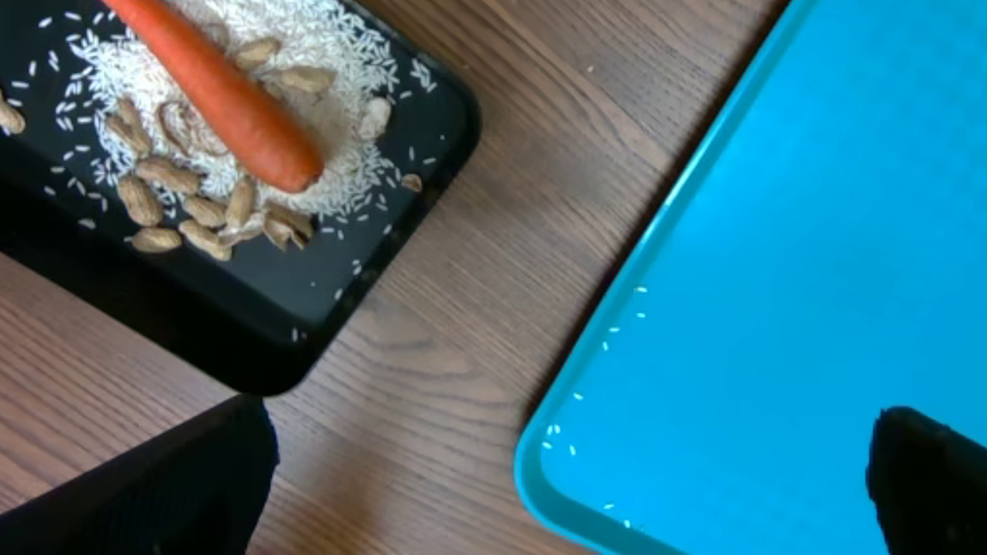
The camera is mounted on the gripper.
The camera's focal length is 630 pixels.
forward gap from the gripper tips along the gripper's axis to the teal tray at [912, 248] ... 23.6 centimeters
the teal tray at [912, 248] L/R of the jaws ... right
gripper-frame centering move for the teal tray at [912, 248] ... right 19.1 centimeters; down 10.3 centimeters
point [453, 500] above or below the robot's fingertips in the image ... below
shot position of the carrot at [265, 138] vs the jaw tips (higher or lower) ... higher
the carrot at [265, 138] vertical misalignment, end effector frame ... down 2.2 centimeters
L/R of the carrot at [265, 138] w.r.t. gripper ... left
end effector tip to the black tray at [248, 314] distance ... 29.0 centimeters
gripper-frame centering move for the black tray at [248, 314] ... left 17.2 centimeters; down 12.2 centimeters
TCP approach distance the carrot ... 19.2 centimeters
